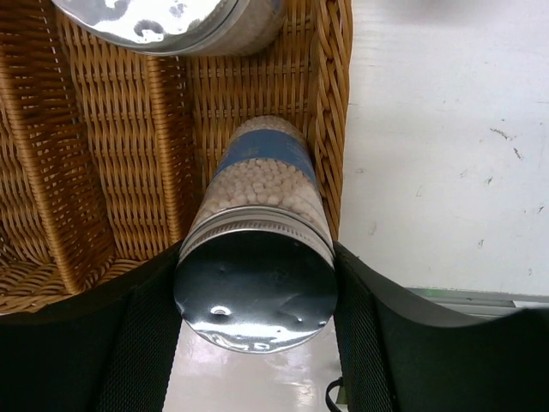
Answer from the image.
(1) Is pixel (230, 75) more than 470 mm from where the picture was taken?
Solution: No.
(2) If I'm looking through this camera, how far away is pixel (263, 205)?
Solution: 114 mm.
(3) For this image, determine the depth of pixel (492, 186).
Solution: 258 mm.
(4) How much more distant from the viewpoint is pixel (403, 76) than pixel (327, 54)?
Solution: 56 mm.
(5) Along the viewing direction, how far away is pixel (128, 148)?
Solution: 253 mm.
(6) What's the camera's distance to pixel (458, 60)?
Solution: 223 mm.
(7) Estimate how far pixel (492, 186) lies from pixel (403, 76) in the physical scene.
Solution: 113 mm.
